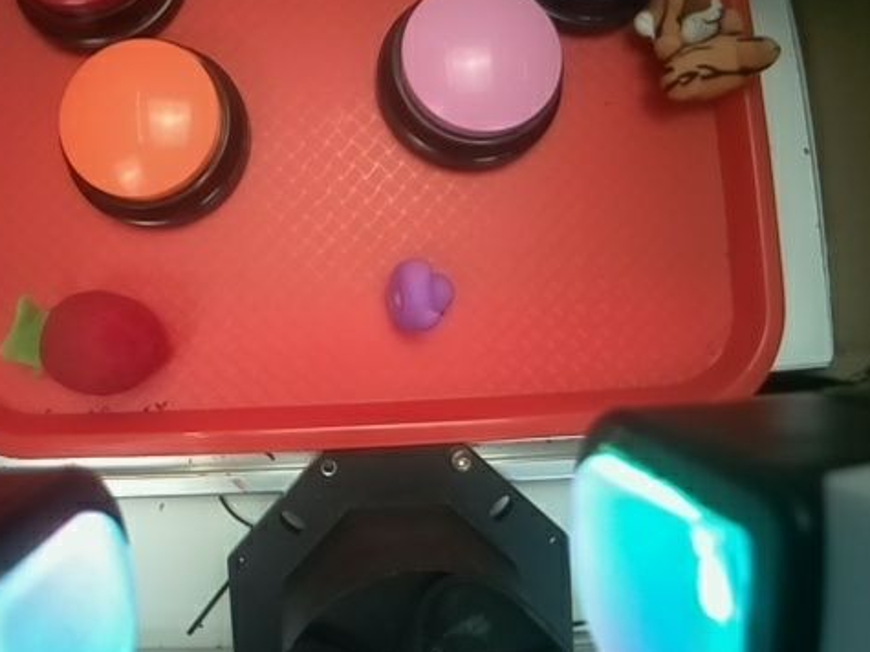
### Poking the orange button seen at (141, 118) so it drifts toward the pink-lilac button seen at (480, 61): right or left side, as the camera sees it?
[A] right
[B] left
[B]

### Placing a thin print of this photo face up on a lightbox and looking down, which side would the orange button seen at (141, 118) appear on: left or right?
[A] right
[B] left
[B]

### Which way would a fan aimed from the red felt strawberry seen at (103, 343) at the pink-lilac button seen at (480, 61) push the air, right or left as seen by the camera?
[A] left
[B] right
[B]

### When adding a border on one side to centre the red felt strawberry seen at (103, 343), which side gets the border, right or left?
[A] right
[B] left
[B]

